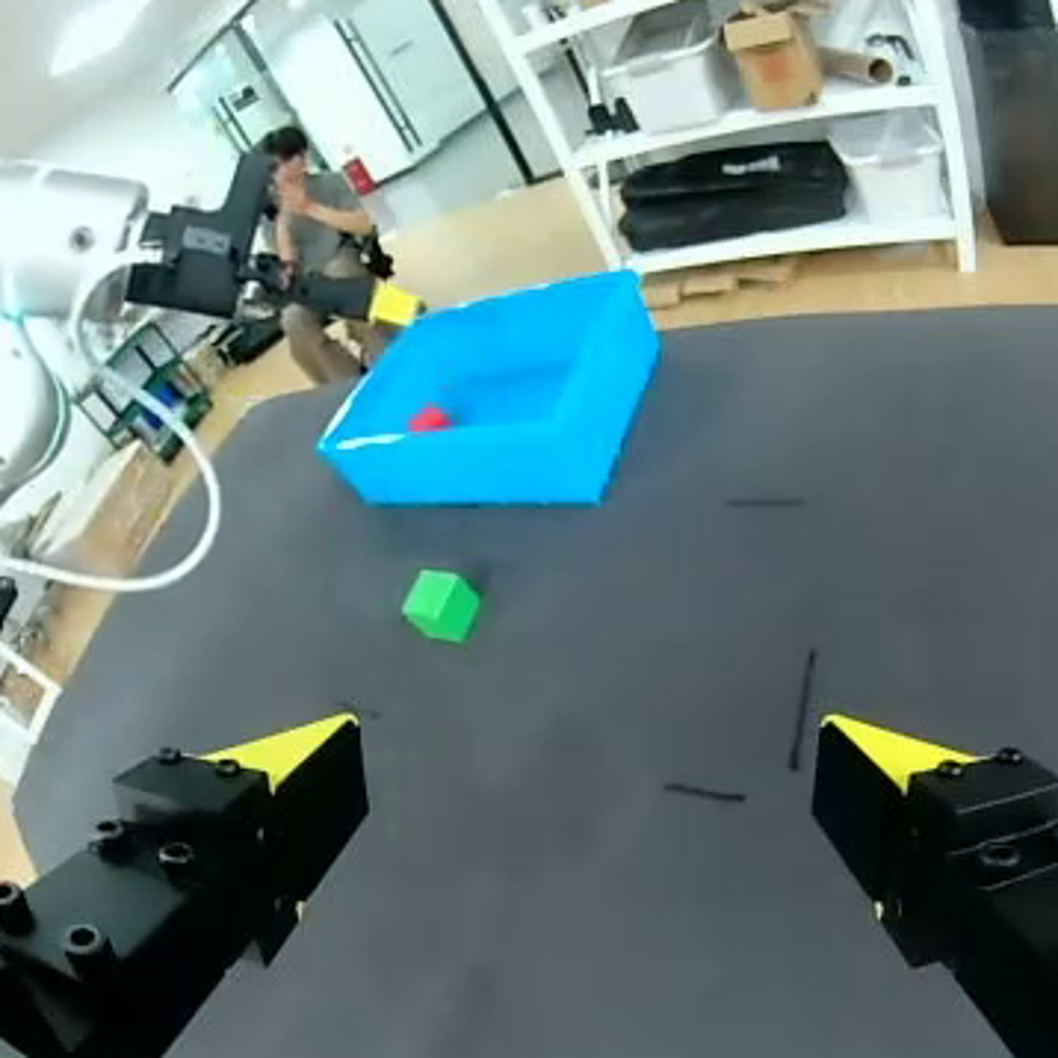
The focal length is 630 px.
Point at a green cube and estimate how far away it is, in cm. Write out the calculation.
Position in the image: (441, 604)
Endpoints: (409, 588), (478, 622)
Apparent span = √((478 - 409)² + (622 - 588)²) = 77 px
Actual span ≈ 4.6 cm
Depth = focal length · actual span / apparent span = 630 · 4.6 / 77 = 37.6 cm
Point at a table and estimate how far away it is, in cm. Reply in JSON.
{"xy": [973, 562], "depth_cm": 26.7}
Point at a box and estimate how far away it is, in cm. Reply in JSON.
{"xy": [483, 468], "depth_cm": 39.5}
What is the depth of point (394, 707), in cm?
34.8
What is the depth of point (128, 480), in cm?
259.3
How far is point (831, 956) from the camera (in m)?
0.183
